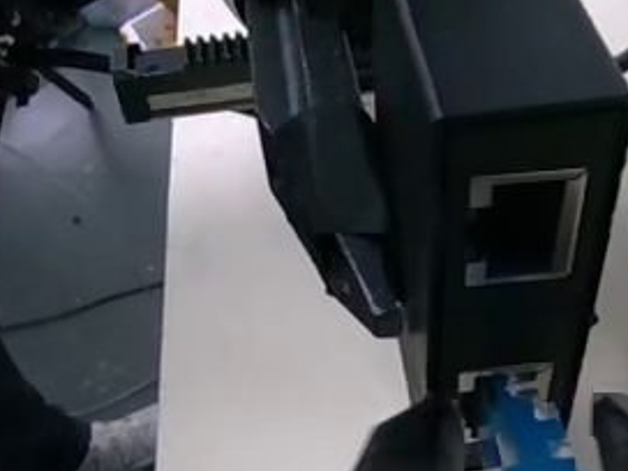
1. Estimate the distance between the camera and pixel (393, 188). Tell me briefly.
0.117 m from the camera.
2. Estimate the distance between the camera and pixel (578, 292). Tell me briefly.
0.104 m from the camera.
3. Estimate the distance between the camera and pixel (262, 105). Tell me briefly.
0.133 m from the camera.
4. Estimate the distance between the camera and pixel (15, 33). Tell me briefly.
0.270 m from the camera.
